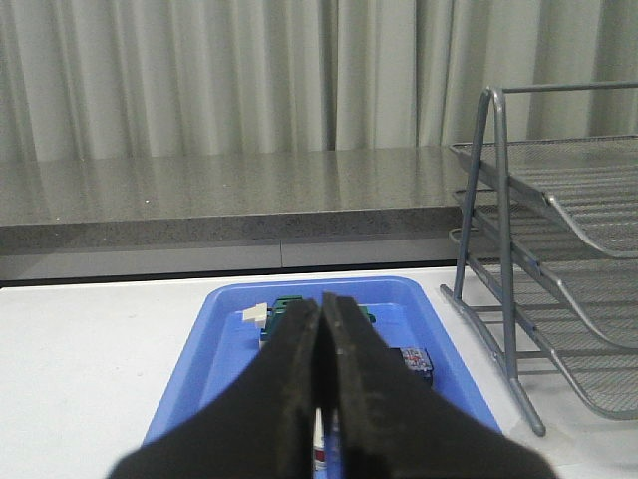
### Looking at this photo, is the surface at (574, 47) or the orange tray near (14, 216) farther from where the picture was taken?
Orange tray not visible

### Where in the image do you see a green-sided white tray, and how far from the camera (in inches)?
No green-sided white tray in view

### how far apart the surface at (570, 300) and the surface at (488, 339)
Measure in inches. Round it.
6 inches

